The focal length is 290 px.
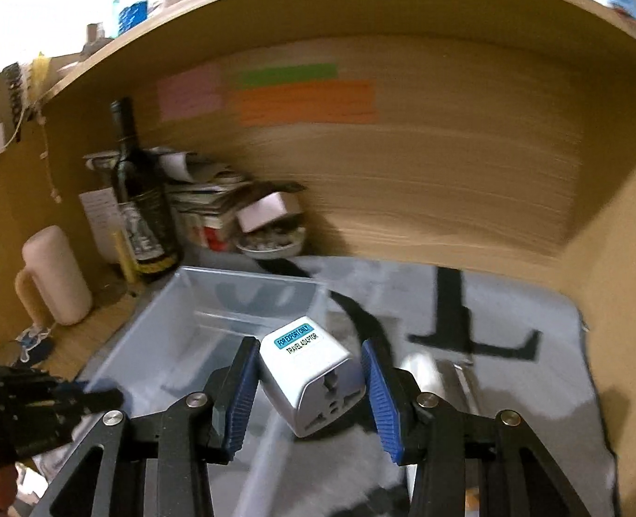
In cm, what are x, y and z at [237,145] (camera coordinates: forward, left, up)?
(43.0, 12.8, 18.5)

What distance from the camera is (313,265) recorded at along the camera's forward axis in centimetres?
40.1

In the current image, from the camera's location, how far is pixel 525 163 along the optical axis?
0.30m

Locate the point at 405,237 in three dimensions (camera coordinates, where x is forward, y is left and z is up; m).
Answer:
(0.422, -0.132, 0.033)

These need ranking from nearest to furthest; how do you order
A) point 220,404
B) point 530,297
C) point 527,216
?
point 220,404 → point 530,297 → point 527,216

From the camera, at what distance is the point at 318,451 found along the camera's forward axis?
189 millimetres

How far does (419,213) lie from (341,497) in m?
0.36

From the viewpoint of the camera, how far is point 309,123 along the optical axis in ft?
1.25

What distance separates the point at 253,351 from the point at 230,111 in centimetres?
42.1

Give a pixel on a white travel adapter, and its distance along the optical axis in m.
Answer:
(312, 377), 0.092 m

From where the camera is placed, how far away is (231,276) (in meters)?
0.28

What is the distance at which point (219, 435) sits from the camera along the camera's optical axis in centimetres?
6.2

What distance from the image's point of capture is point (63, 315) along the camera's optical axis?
30.9cm

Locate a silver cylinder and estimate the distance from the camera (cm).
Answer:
[461, 377], 23.5 cm

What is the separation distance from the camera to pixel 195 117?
421 millimetres

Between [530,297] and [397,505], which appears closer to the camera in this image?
[397,505]

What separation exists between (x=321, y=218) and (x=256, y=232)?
0.351 feet

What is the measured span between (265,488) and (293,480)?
0.02m

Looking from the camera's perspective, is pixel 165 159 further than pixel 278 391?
Yes
